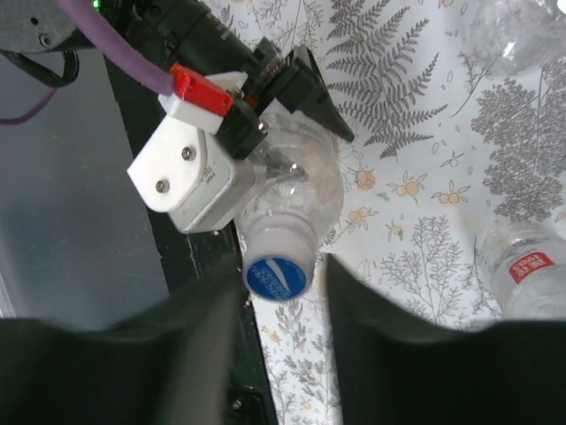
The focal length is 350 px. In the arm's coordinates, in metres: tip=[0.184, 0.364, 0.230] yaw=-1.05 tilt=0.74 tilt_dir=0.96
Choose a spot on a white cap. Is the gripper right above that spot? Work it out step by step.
White cap: pixel (279, 254)
Where the gripper would land: (280, 261)
Error right in the image: about 0.005 m
Error up in the image: about 0.006 m
Image right, in the arm's axes = (cos(yaw), sin(yaw)) = (cos(-1.05), sin(-1.05)) = (0.498, -0.867)
Image up, in the arm's axes = (-sin(yaw), cos(yaw)) = (0.867, 0.498)
Move = error right * image right + error up * image up = 0.005 * (0.498, -0.867) + 0.006 * (0.867, 0.498) = (0.008, -0.001) m
Target = tip + move = (0.184, 0.364) + (0.008, -0.001) = (0.192, 0.363) m
Length of the move = sqrt(0.008^2 + (-0.001)^2) = 0.008 m
Lined up (within 0.02 m)? 0.008 < 0.02, so yes
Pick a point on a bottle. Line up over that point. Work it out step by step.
Bottle: pixel (284, 223)
Where the gripper would land: (280, 261)
Error right in the image: about 0.000 m
Error up in the image: about 0.015 m
Image right, in the arm's axes = (cos(yaw), sin(yaw)) = (cos(-1.05), sin(-1.05)) = (0.498, -0.867)
Image up, in the arm's axes = (-sin(yaw), cos(yaw)) = (0.867, 0.498)
Move = error right * image right + error up * image up = 0.000 * (0.498, -0.867) + 0.015 * (0.867, 0.498) = (0.013, 0.007) m
Target = tip + move = (0.184, 0.364) + (0.013, 0.007) = (0.197, 0.371) m
Length of the move = sqrt(0.013^2 + 0.007^2) = 0.015 m
Lined up already (within 0.02 m)? 0.015 < 0.02, so yes
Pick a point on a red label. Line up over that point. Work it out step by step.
Red label: pixel (533, 261)
Where the gripper would land: (280, 261)
Error right in the image: about 0.126 m
Error up in the image: about -0.024 m
Image right, in the arm's axes = (cos(yaw), sin(yaw)) = (cos(-1.05), sin(-1.05)) = (0.498, -0.867)
Image up, in the arm's axes = (-sin(yaw), cos(yaw)) = (0.867, 0.498)
Move = error right * image right + error up * image up = 0.126 * (0.498, -0.867) + (-0.024) * (0.867, 0.498) = (0.042, -0.121) m
Target = tip + move = (0.184, 0.364) + (0.042, -0.121) = (0.226, 0.243) m
Length of the move = sqrt(0.042^2 + (-0.121)^2) = 0.128 m
Lined up already (within 0.02 m)? 0.128 >= 0.02, so no
